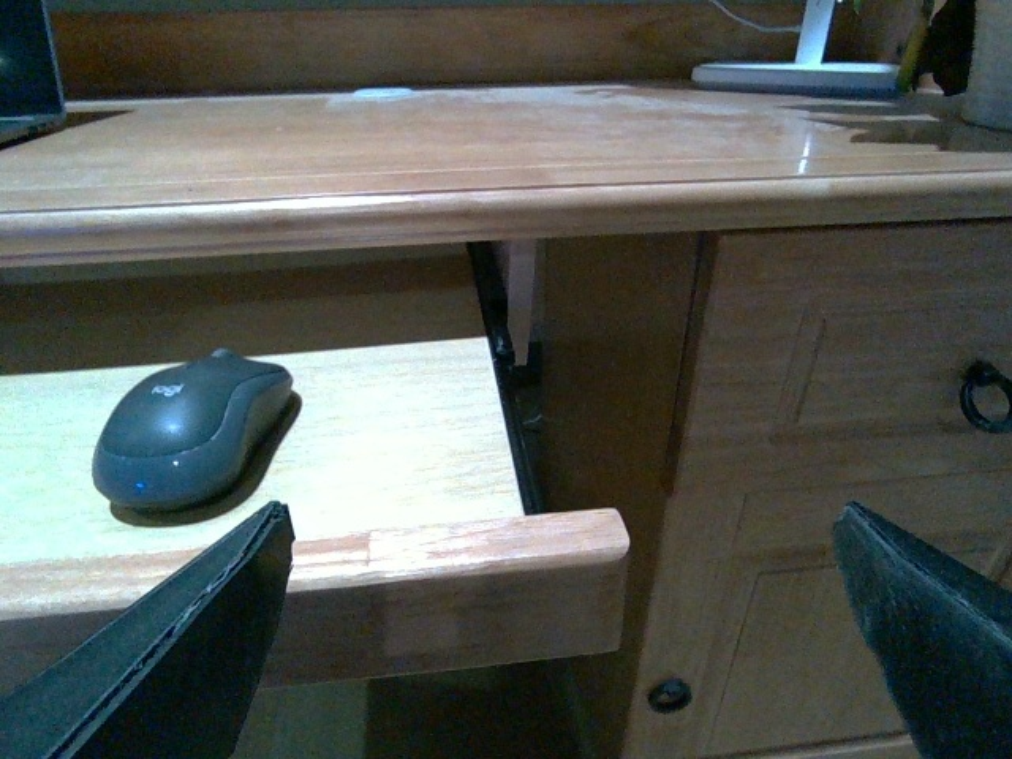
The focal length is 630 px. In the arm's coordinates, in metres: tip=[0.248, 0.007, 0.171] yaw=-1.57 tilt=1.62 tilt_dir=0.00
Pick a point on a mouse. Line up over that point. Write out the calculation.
Mouse: at (195, 432)
Going straight down, the gripper lands: below the picture
Gap right in the picture ≈ -0.119 m
Gap up in the picture ≈ 0.109 m
Picture right, in the arm's axes = (cos(yaw), sin(yaw)) = (cos(-1.57), sin(-1.57)) = (0.001, -1.000)
Picture up, in the arm's axes = (-sin(yaw), cos(yaw)) = (1.000, 0.001)
Move = gap right × picture right + gap up × picture up = -0.119 × (0.001, -1.000) + 0.109 × (1.000, 0.001) = (0.109, 0.119) m
Goal = tip + move = (0.248, 0.007) + (0.109, 0.119) = (0.357, 0.126) m
Length of the move = √(0.109² + 0.119²) = 0.161 m
Lined up already (within 0.02 m)? 0.161 ≥ 0.02, so no
